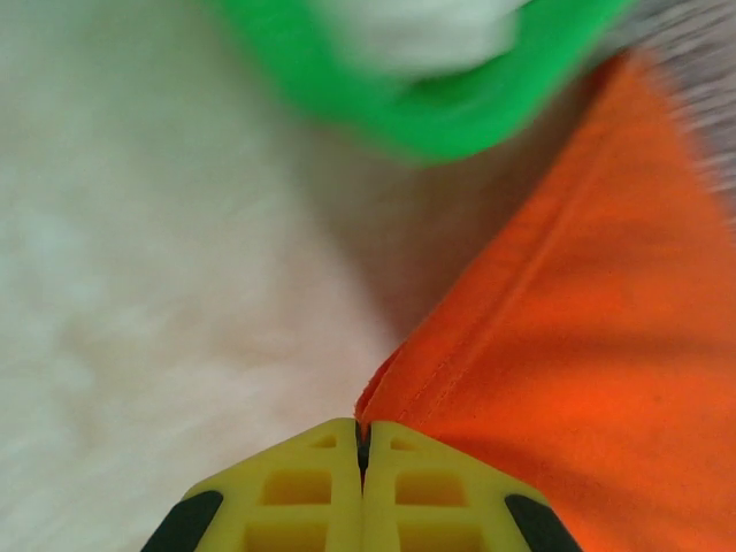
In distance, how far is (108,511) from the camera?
7.36 inches

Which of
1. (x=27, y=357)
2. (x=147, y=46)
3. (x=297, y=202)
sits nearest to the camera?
(x=27, y=357)

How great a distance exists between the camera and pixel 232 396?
216 millimetres

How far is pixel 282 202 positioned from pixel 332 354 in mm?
85

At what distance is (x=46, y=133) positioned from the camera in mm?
176

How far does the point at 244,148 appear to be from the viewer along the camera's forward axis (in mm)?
219

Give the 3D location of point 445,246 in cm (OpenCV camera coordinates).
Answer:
(5.4, -2.1, 29.0)

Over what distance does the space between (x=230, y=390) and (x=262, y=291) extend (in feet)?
0.16

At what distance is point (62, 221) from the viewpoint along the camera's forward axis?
0.18 meters

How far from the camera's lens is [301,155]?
235mm

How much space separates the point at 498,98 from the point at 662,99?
23.0 cm

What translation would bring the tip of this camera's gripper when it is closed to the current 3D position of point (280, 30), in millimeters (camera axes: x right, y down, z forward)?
(-27, -115, 52)

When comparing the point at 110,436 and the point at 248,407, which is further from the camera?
the point at 248,407

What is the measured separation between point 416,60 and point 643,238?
0.641ft

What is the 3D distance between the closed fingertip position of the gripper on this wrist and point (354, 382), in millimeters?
160

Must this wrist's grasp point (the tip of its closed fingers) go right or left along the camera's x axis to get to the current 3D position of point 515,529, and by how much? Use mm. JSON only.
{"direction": "right", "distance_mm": 19}

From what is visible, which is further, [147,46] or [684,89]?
[684,89]

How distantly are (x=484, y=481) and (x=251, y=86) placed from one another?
21.1 centimetres

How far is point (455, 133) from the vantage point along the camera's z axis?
0.546 ft

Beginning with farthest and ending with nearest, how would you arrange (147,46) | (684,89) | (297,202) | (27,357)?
(684,89) → (297,202) → (147,46) → (27,357)

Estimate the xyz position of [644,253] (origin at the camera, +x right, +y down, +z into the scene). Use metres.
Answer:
(0.178, -0.016, 0.281)

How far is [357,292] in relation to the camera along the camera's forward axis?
0.833ft

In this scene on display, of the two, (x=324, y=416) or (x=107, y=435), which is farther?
(x=324, y=416)

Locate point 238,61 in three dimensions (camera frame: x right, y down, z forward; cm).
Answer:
(-5.9, -10.6, 21.7)

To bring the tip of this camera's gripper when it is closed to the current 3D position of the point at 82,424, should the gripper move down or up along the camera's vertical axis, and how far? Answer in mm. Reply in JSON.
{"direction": "down", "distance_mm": 25}

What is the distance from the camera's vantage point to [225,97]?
21.4 centimetres

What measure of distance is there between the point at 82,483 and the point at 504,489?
0.607ft
